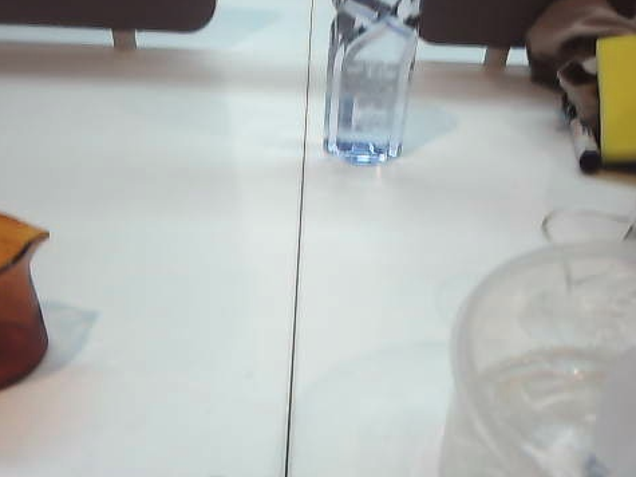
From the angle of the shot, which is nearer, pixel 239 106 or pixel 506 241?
pixel 506 241

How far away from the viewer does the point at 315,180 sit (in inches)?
17.23

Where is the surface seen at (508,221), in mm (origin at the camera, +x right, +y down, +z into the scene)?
(124, -11, 403)

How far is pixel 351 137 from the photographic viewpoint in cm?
45.6

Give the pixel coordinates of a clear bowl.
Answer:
[576, 410]

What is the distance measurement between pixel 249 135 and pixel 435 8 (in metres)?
0.272

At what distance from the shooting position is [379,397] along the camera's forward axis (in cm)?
26.9

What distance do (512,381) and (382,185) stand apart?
20.9 cm

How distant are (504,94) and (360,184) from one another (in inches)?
9.66

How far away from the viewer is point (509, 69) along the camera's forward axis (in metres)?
0.666

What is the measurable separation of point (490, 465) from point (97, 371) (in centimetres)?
17.3

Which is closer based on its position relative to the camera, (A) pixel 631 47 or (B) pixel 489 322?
(B) pixel 489 322

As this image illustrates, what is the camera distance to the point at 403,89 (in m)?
0.441

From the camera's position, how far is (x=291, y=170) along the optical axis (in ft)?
1.468

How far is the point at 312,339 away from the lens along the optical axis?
0.298m

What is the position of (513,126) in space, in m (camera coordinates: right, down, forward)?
(0.169, -0.096, 0.537)

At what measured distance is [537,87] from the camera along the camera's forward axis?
0.623 m

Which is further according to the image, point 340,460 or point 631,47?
point 631,47
